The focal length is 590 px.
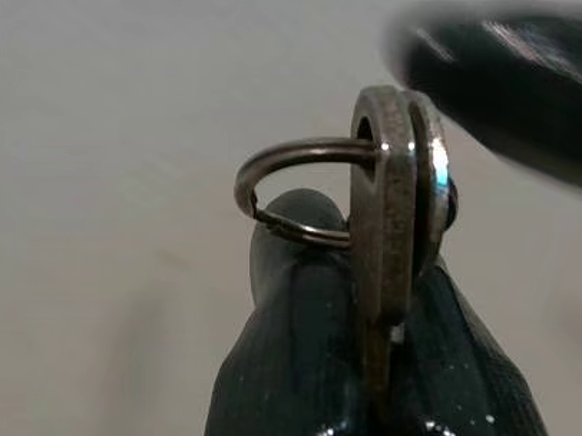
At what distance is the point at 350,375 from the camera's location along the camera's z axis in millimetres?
62

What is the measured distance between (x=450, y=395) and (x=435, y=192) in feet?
0.070

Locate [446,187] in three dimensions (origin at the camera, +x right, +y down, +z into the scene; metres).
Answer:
(0.017, -0.003, 0.063)

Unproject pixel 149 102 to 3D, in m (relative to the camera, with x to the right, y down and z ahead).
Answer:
(-0.066, -0.054, 0.272)

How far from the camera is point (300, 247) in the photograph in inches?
3.16

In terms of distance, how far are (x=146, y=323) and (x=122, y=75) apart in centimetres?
15.2

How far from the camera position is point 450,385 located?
0.061 m

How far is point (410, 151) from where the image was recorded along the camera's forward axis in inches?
2.42

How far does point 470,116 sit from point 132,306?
27.7 cm

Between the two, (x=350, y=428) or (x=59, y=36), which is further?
(x=59, y=36)

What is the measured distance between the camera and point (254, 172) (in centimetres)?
8.5

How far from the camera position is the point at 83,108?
0.270 metres

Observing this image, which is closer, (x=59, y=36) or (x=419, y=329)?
(x=419, y=329)

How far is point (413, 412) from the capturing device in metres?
0.061

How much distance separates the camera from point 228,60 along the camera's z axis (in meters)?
0.265

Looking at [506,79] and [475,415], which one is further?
[506,79]
